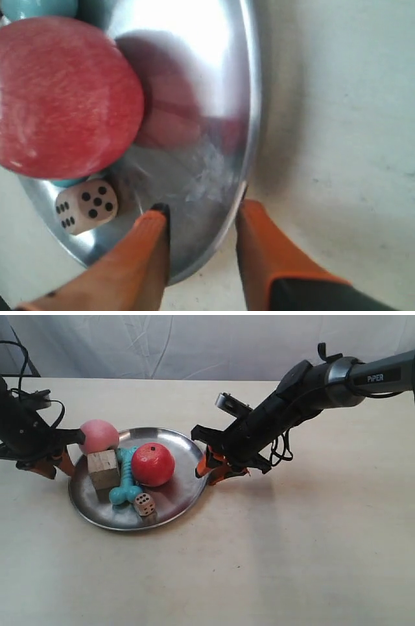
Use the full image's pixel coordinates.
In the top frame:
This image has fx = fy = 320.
[request] In which direction and by how much should the end effector translate sideways to align with the die at (87, 205)? Tell me briefly.
[reply] Roughly 70 millimeters left.
[request] If the hand keeps moving straight where it points, how far until the fingertips are level with the die at (87, 205)? Tell me briefly.
[reply] About 66 millimeters, forward only.
